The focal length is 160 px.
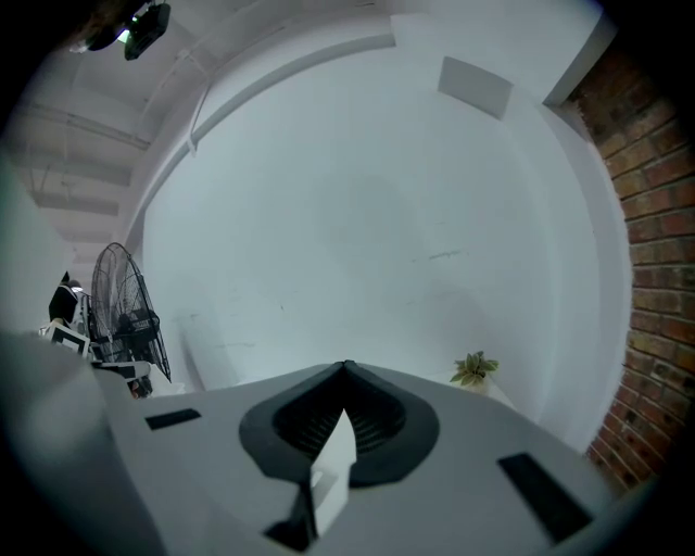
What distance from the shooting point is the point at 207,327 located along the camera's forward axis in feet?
1.83

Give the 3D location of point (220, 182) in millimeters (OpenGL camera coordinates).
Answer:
(-527, 400, -522)

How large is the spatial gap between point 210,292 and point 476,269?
88.8 centimetres

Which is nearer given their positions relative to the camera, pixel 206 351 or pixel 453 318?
pixel 453 318

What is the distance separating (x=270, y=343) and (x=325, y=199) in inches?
18.39

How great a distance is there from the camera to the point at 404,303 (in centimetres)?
38.2

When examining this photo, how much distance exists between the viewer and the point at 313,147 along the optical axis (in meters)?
0.42

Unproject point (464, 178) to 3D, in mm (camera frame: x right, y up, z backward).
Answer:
(301, 260, -332)

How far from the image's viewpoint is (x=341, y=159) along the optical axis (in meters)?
0.41

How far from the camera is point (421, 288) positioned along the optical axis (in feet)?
1.22

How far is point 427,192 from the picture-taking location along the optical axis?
35.8 cm

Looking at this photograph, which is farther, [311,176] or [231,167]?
[231,167]

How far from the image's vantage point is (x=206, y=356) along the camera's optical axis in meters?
0.57

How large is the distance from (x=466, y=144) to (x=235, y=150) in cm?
84.8

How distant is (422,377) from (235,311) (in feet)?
2.06

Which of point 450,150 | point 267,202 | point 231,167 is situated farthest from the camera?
point 231,167

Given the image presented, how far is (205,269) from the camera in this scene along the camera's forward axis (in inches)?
21.53

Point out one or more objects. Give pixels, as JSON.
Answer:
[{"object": "brick wall", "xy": [652, 270]}]
